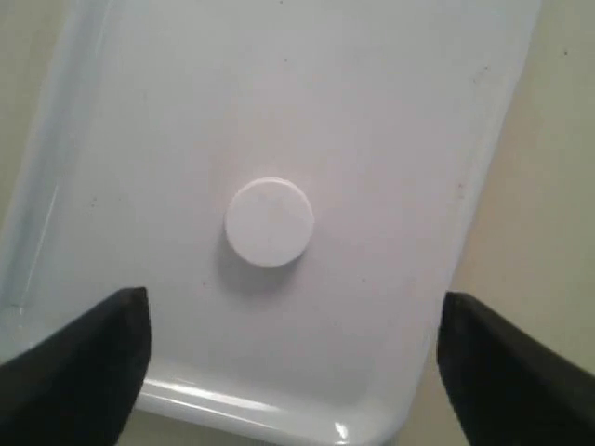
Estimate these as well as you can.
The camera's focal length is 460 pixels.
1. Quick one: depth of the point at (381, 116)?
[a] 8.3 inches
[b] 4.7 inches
[a]
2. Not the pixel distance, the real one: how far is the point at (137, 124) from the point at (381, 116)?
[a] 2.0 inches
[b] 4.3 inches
[b]
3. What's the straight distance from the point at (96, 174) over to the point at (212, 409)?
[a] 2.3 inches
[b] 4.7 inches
[b]
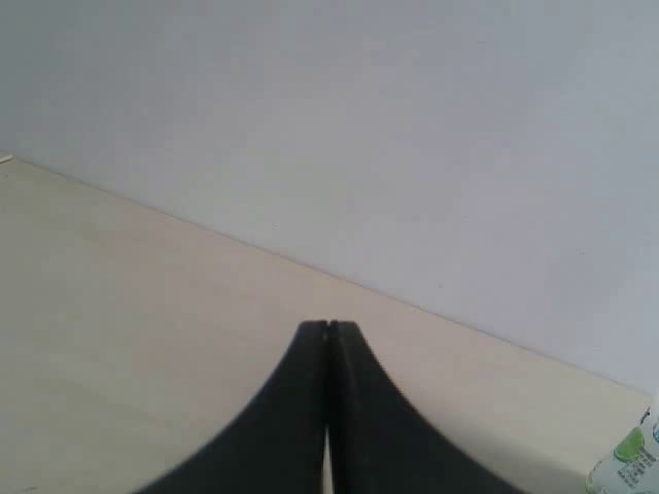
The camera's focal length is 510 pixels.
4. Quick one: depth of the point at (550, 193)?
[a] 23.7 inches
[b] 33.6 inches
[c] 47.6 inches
[a]
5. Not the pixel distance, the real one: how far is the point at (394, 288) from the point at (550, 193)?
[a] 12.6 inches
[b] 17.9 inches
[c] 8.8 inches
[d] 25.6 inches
[c]
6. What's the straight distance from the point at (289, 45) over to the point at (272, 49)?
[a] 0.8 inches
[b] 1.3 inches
[a]
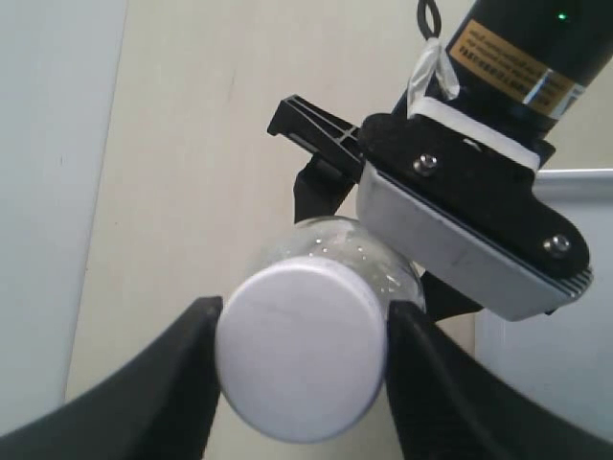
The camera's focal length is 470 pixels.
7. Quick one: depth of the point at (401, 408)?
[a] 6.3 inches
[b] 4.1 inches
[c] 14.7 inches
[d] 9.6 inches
[b]
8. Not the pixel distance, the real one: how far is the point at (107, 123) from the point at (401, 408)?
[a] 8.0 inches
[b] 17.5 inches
[b]
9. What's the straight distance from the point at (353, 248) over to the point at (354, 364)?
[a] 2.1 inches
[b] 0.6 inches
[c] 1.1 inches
[a]
